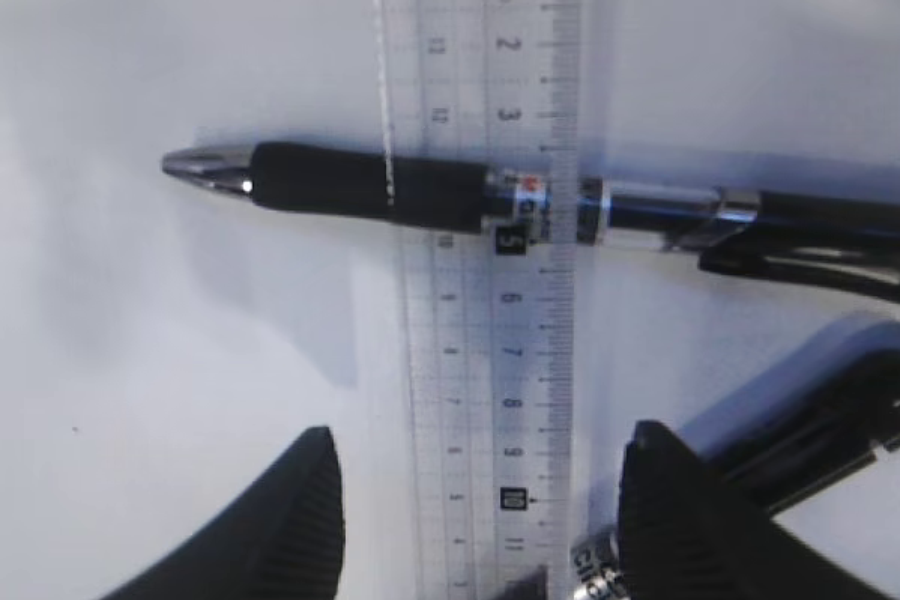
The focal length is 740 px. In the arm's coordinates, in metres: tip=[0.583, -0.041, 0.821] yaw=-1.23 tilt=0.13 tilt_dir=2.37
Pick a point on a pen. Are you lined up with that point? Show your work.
Pen: at (887, 251)
Going straight down, the gripper lands at: (487, 375)
Offset right in the picture ≈ 0.063 m
Offset up in the picture ≈ 0.031 m
Picture right, in the arm's axes = (cos(yaw), sin(yaw)) = (cos(-1.23), sin(-1.23)) = (0.334, -0.942)
Picture up, in the arm's axes = (-sin(yaw), cos(yaw)) = (0.942, 0.334)
Move = offset right × picture right + offset up × picture up = 0.063 × (0.334, -0.942) + 0.031 × (0.942, 0.334) = (0.050, -0.049) m
Goal = tip + move = (0.583, -0.041) + (0.050, -0.049) = (0.633, -0.090) m
Length of the move = √(0.050² + (-0.049)²) = 0.070 m
Lined up (within 0.02 m)? 0.070 ≥ 0.02, so no
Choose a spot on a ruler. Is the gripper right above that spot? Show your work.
Ruler: at (478, 32)
Going straight down, the gripper lands at: (487, 375)
Offset right in the picture ≈ -0.003 m
Offset up in the picture ≈ 0.060 m
Picture right, in the arm's axes = (cos(yaw), sin(yaw)) = (cos(-1.23), sin(-1.23)) = (0.334, -0.942)
Picture up, in the arm's axes = (-sin(yaw), cos(yaw)) = (0.942, 0.334)
Move = offset right × picture right + offset up × picture up = -0.003 × (0.334, -0.942) + 0.060 × (0.942, 0.334) = (0.056, 0.023) m
Goal = tip + move = (0.583, -0.041) + (0.056, 0.023) = (0.639, -0.018) m
Length of the move = √(0.056² + 0.023²) = 0.061 m
Lined up (within 0.02 m)? 0.061 ≥ 0.02, so no
